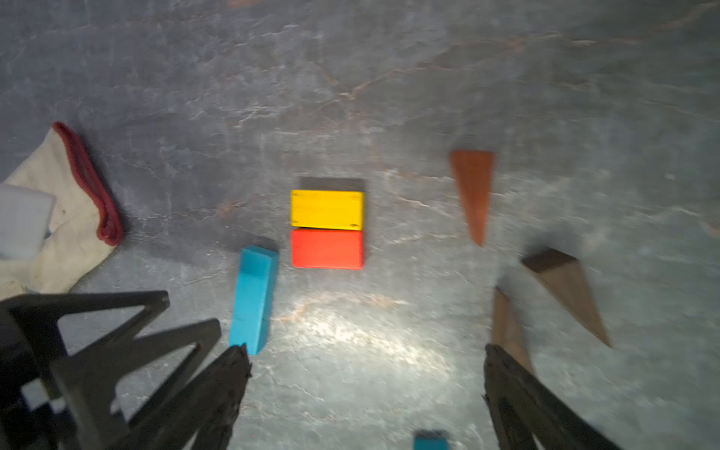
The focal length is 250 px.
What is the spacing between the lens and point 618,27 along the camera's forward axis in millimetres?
174

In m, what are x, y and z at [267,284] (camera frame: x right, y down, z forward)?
(-0.082, 0.053, 0.223)

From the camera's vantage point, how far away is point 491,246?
19.9 cm

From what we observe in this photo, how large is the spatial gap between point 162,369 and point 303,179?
24.5cm

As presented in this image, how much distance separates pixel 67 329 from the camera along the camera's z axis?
0.933 ft

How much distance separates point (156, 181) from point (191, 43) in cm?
12.6

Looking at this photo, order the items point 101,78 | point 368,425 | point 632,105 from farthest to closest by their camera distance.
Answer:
1. point 101,78
2. point 368,425
3. point 632,105

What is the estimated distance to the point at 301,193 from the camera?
0.682ft

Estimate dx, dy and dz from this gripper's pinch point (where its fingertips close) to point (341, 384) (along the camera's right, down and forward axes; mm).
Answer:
(-18, 89, 135)

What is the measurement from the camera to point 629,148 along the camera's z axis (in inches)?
7.01

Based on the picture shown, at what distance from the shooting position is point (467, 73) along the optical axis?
19.3cm

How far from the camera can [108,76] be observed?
0.817 feet

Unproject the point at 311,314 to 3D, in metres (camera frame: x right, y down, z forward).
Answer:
(-0.045, 0.081, 0.231)

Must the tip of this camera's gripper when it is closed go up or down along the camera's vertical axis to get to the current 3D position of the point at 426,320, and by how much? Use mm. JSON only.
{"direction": "down", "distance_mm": 28}

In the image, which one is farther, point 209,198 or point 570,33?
point 209,198

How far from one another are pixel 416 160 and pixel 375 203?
4.6cm

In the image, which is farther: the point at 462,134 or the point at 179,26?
the point at 179,26

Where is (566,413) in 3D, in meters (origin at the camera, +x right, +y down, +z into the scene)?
(0.052, 0.046, 0.064)

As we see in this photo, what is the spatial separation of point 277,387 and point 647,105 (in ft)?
1.196

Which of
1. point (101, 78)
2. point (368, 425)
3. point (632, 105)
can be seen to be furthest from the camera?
point (101, 78)

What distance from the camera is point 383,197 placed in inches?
8.30

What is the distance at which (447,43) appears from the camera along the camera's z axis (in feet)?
0.635

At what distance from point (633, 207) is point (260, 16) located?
325 millimetres

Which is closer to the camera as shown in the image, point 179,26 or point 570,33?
point 570,33

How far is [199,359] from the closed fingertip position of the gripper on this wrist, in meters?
0.115

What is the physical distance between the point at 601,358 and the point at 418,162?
19.7 centimetres

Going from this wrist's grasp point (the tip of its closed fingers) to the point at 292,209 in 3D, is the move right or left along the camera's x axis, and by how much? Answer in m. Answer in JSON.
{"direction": "left", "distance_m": 0.058}
